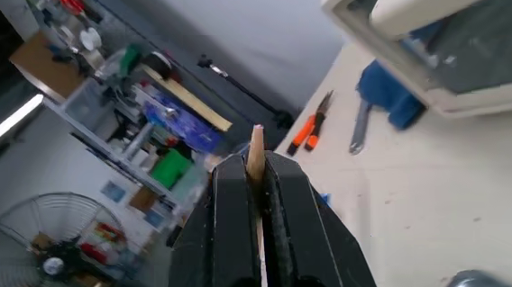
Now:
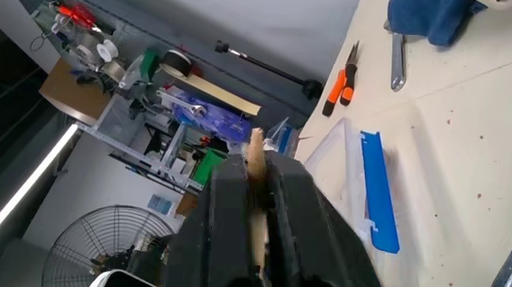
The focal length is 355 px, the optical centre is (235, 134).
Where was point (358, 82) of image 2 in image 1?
[323, 132]
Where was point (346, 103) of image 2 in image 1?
[309, 149]
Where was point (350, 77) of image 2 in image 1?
[317, 126]
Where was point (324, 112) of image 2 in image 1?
[289, 151]
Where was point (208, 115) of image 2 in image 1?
[179, 120]
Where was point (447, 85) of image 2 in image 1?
[394, 166]
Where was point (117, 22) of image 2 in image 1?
[106, 13]
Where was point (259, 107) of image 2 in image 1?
[230, 124]
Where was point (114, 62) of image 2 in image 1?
[95, 50]
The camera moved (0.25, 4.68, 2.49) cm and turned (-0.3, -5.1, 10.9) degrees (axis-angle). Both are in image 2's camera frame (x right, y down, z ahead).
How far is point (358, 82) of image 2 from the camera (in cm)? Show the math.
Same point in image 1: (323, 132)
Lens distortion: small
With the camera's turn undone = (323, 132) rotated by (0.3, 5.1, -10.9) degrees = (355, 110)
Parallax in y = 110 - 82 = 28 px
Pixels from centre = 110 - 134 = -24 px
Depth = (focal length * move down - pixels from centre * move ahead) / parallax = (355 * 4.68 - (-24) * 2.49) / 28 = (1661.4 - (-59.76)) / 28 = 1721.16 / 28 = 61.5 cm
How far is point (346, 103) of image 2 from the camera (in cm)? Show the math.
Same point in image 1: (309, 149)
Lens distortion: small
With the camera's turn undone = (309, 149) rotated by (0.3, 5.1, -10.9) degrees = (344, 130)
Parallax in y = 130 - 103 = 27 px
Pixels from centre = 130 - 134 = -4 px
Depth = (focal length * move down - pixels from centre * move ahead) / parallax = (355 * 4.68 - (-4) * 2.49) / 27 = (1661.4 - (-9.96)) / 27 = 1671.36 / 27 = 61.9 cm
